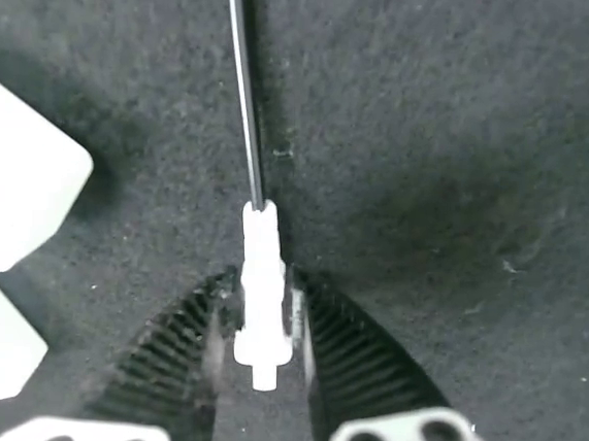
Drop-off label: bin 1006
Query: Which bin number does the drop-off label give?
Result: The drop-off label gives bin 1006.
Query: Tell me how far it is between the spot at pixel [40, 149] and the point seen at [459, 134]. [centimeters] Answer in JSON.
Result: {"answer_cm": 9.0}
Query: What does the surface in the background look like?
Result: It is a dark grey, speckled surface with small bits of lint or debris on it.
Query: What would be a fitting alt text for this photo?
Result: A gripper with ribbed black fingers closes around a white connector on the end of a dark cable.
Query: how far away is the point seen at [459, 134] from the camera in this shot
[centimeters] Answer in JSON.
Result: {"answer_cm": 10.2}
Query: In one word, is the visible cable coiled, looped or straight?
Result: Straight
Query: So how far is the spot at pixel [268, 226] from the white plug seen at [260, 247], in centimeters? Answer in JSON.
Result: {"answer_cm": 0.6}
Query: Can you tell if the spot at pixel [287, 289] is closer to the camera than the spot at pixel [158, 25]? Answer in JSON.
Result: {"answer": false}
